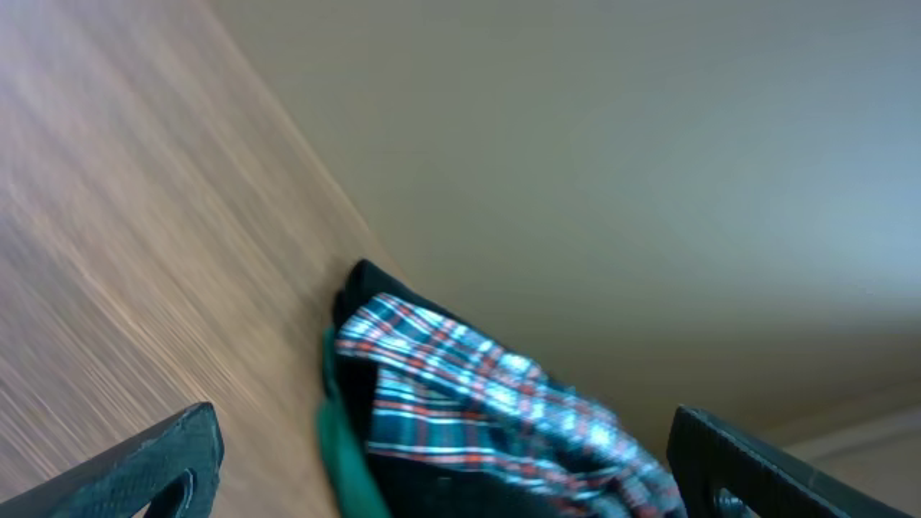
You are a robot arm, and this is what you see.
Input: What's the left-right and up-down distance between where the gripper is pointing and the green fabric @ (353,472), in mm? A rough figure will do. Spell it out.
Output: Left by seventy millimetres, down by one hundred ninety-one millimetres.
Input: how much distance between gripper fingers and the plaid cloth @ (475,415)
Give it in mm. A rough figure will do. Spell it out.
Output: Two hundred sixty-four millimetres.
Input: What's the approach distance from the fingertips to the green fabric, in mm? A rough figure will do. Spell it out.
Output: One hundred fifty-three millimetres.
